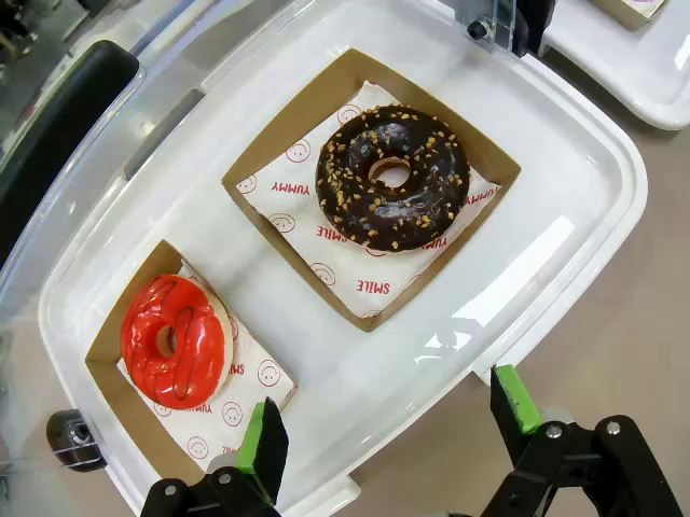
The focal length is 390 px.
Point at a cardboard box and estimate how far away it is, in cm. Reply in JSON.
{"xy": [336, 85], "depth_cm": 25.6}
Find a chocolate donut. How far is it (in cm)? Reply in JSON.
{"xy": [382, 218], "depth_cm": 21.6}
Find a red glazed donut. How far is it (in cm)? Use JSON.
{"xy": [180, 376], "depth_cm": 23.2}
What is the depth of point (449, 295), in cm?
23.5
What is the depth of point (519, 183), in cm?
23.2
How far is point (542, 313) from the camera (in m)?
0.20
